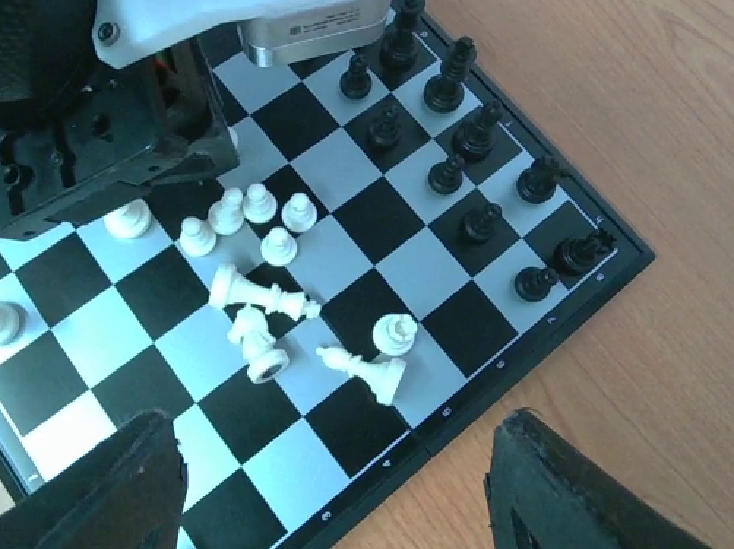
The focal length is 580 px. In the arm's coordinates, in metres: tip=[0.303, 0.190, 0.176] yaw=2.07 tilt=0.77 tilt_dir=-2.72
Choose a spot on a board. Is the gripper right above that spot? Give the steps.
Board: at (294, 457)
Going straight down, the gripper lands at: (311, 432)
Error right in the picture ≈ -0.007 m
Error up in the picture ≈ -0.010 m
Picture right, in the arm's axes = (cos(yaw), sin(yaw)) = (cos(2.07), sin(2.07)) = (-0.479, 0.878)
Picture up, in the arm's axes = (-sin(yaw), cos(yaw)) = (-0.878, -0.479)
Move = error right * picture right + error up * picture up = -0.007 * (-0.479, 0.878) + (-0.010) * (-0.878, -0.479) = (0.012, -0.001) m
New position = tip + move = (0.303, 0.190) + (0.012, -0.001) = (0.315, 0.189) m
Distance to move = sqrt(0.012^2 + (-0.001)^2) = 0.012 m
Lined up (within 0.02 m)? 0.012 < 0.02, so yes
